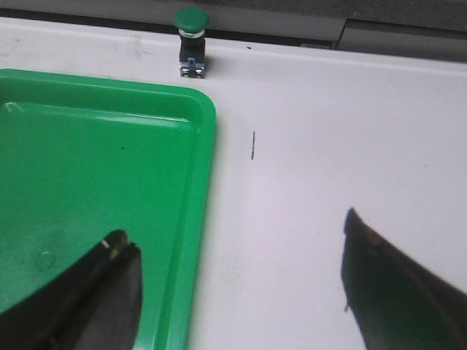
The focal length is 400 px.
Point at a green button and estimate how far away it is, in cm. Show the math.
Position in the image: (191, 19)
Edge pixels: (175, 20), (208, 20)
Size in pixels = 208 − 175 = 33 px
Real size ≈ 3.6 cm
Distance = focal length × real size / size in pixels = 400 × 3.6 / 33 = 43.6 cm
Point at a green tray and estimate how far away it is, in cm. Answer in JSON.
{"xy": [84, 157], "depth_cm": 40.7}
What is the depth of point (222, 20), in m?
0.518
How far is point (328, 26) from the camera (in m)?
0.515
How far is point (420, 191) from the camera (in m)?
0.413
